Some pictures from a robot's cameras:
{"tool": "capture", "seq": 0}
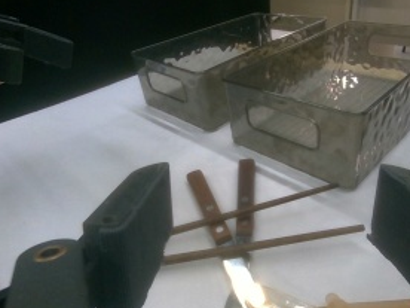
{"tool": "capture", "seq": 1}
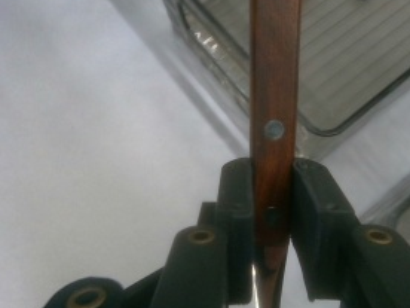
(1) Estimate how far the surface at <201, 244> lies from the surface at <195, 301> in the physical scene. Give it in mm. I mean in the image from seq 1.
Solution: 15
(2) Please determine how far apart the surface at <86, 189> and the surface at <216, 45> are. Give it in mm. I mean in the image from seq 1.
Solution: 126
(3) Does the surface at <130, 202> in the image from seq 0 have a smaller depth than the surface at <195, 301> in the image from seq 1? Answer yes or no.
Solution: no
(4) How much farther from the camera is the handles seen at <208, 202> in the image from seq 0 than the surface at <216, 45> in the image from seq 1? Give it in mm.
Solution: 87
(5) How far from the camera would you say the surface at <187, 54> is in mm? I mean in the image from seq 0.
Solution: 519
